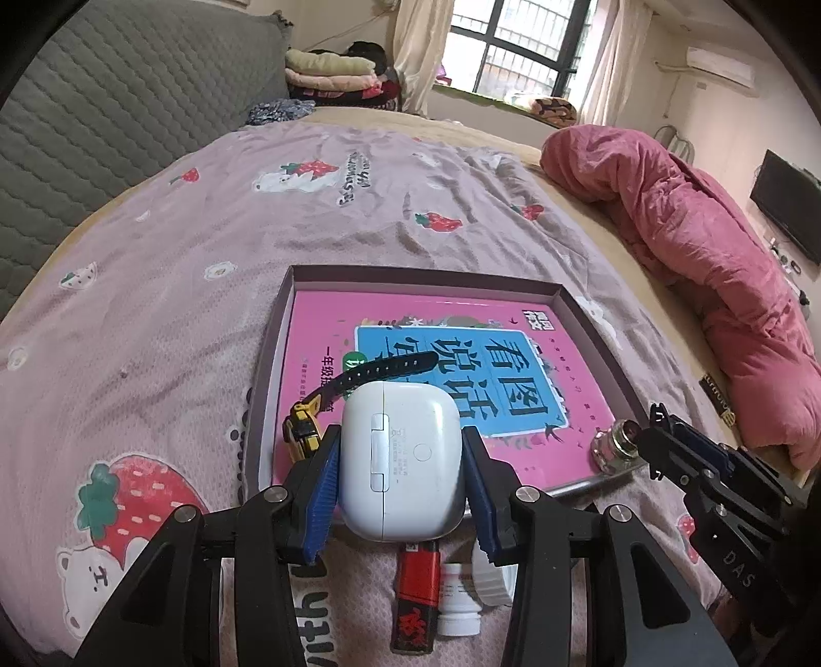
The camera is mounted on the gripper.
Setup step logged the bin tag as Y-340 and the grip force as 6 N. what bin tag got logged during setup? Y-340
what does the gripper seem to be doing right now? It seems to be moving a white earbud case over a tray on the bed.
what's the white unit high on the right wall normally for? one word Cooling
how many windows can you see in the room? There is one window visible.
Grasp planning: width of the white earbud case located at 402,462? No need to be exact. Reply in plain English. About 41 mm, judging by the image.
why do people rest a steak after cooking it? Resting helps the meat hold on to its juices when it's cut.
